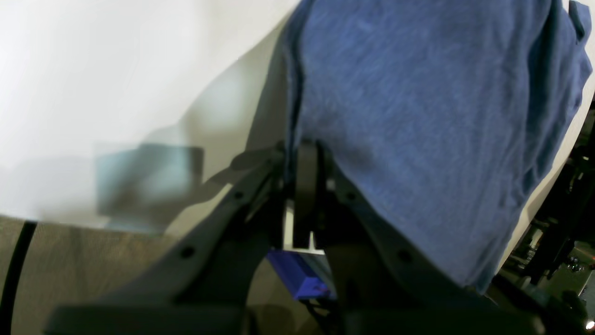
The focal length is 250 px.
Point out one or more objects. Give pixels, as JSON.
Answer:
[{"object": "t-shirt", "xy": [418, 117]}, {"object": "table", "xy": [93, 70]}]

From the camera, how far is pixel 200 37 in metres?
0.108

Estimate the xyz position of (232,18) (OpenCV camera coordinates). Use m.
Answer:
(-0.031, -0.067, 0.112)

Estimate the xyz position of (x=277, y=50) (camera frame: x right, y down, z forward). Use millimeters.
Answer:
(-13, -60, 128)

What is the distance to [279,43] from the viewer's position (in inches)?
5.00

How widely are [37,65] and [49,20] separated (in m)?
0.016

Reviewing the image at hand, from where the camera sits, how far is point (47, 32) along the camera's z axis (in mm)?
84

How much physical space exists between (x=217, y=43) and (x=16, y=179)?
96mm

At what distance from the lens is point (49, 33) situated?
85 millimetres

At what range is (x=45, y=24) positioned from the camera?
0.274 ft

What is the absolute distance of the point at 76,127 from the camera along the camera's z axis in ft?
0.324

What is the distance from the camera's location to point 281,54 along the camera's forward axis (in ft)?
0.425

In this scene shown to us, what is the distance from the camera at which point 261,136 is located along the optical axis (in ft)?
0.464
